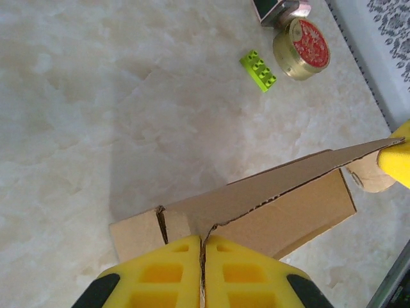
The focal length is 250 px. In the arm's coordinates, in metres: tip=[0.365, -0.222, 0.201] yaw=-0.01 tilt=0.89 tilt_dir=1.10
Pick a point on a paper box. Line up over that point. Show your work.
Paper box: pixel (291, 215)
Spot straight below the gripper: (115, 241)
Error right in the picture ≈ 0.079 m
Error up in the picture ≈ 0.018 m
Picture right, in the arm's axes = (cos(yaw), sin(yaw)) = (cos(-0.01), sin(-0.01)) = (1.000, -0.010)
Picture up, in the arm's axes = (-sin(yaw), cos(yaw)) = (0.010, 1.000)
Move = error right · picture right + error up · picture up = 0.079 · (1.000, -0.010) + 0.018 · (0.010, 1.000) = (0.079, 0.017) m
New position = tip + move = (0.365, -0.222) + (0.079, 0.017) = (0.444, -0.205) m
Distance to move = √(0.079² + 0.017²) = 0.081 m
Lined up already (within 0.02 m)? 0.081 ≥ 0.02, so no
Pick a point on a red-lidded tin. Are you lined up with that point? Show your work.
Red-lidded tin: pixel (302, 48)
Spot straight below the gripper: (115, 241)
Error right in the picture ≈ 0.258 m
Error up in the picture ≈ 0.299 m
Picture right, in the arm's axes = (cos(yaw), sin(yaw)) = (cos(-0.01), sin(-0.01)) = (1.000, -0.010)
Picture up, in the arm's axes = (-sin(yaw), cos(yaw)) = (0.010, 1.000)
Move = error right · picture right + error up · picture up = 0.258 · (1.000, -0.010) + 0.299 · (0.010, 1.000) = (0.261, 0.296) m
New position = tip + move = (0.365, -0.222) + (0.261, 0.296) = (0.626, 0.074) m
Distance to move = √(0.261² + 0.296²) = 0.395 m
Lined up (within 0.02 m)? 0.395 ≥ 0.02, so no
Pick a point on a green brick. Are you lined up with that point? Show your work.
Green brick: pixel (258, 71)
Spot straight below the gripper: (115, 241)
Error right in the picture ≈ 0.188 m
Error up in the picture ≈ 0.250 m
Picture right, in the arm's axes = (cos(yaw), sin(yaw)) = (cos(-0.01), sin(-0.01)) = (1.000, -0.010)
Picture up, in the arm's axes = (-sin(yaw), cos(yaw)) = (0.010, 1.000)
Move = error right · picture right + error up · picture up = 0.188 · (1.000, -0.010) + 0.250 · (0.010, 1.000) = (0.191, 0.248) m
New position = tip + move = (0.365, -0.222) + (0.191, 0.248) = (0.556, 0.026) m
Distance to move = √(0.191² + 0.248²) = 0.313 m
Lined up (within 0.02 m)? 0.313 ≥ 0.02, so no
